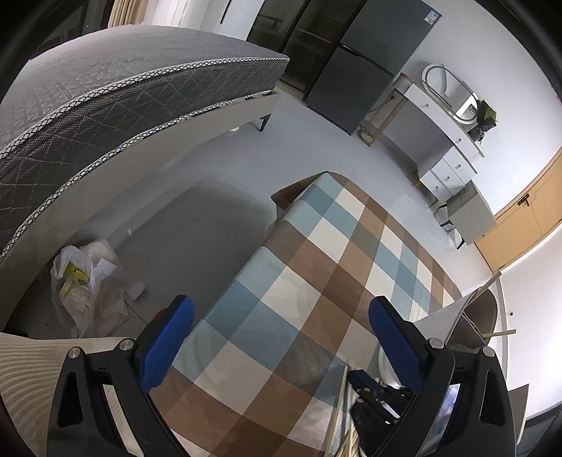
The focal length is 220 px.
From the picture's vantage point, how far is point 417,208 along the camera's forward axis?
1.45 meters

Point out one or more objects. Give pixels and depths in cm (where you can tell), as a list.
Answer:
- dark fridge [369,63]: 107.7 cm
- white plastic bag [81,281]
- checked tablecloth [334,267]: 32.9 cm
- grey mattress [105,105]

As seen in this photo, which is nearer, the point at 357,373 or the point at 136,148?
the point at 357,373

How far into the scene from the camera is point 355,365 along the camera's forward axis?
10.03 inches

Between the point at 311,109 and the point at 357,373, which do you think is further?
the point at 311,109

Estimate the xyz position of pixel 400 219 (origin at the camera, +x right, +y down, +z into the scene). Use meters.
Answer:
(0.769, -0.132, 1.229)

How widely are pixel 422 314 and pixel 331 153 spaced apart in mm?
1138

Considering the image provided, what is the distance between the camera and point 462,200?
1326 millimetres

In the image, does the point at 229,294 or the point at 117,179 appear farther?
the point at 117,179

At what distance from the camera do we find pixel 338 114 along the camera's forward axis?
1.50 m

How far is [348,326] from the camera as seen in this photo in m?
0.28

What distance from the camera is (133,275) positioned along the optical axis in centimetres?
50.0

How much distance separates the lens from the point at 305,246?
1.070ft

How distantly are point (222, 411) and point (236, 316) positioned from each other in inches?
4.50

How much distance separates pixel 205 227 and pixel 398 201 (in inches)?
50.37

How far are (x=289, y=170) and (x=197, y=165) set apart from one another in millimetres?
424

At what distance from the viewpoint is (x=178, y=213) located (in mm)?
654

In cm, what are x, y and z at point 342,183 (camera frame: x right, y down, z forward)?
(14.0, -12.7, 46.2)
